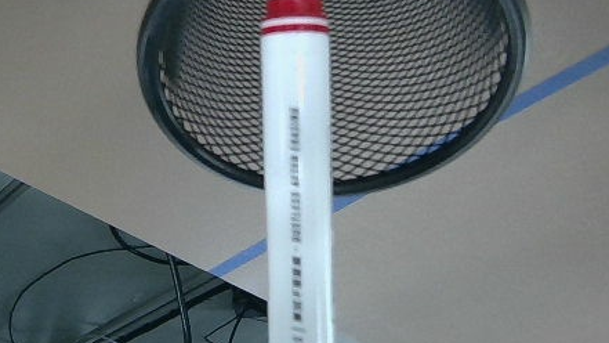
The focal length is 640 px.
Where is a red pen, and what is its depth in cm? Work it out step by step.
Pixel: (296, 213)
Opposite edges: (267, 228), (332, 227)
Size in pixels = sqrt((332 - 267)^2 + (228 - 227)^2) = 65 px
Real size: about 1.2 cm
Depth = focal length * real size / size in pixels = 640 * 1.2 / 65 = 11.8 cm
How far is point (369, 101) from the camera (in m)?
0.199
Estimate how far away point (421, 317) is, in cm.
46.9
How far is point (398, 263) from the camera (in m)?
0.415
